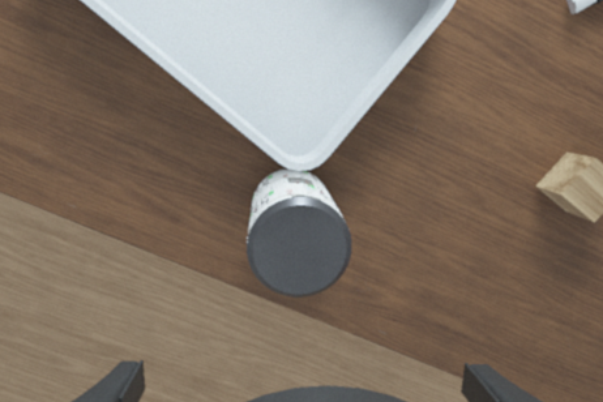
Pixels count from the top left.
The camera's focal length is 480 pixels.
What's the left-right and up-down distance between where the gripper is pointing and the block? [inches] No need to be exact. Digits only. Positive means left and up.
(-9, 1)
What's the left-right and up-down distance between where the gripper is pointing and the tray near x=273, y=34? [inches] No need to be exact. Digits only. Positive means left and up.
(0, 6)
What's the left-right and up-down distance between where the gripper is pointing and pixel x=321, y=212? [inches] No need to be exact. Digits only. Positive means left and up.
(-1, 1)
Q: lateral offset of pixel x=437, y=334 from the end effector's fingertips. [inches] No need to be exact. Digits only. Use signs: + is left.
-6
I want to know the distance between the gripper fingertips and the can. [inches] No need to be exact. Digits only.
6
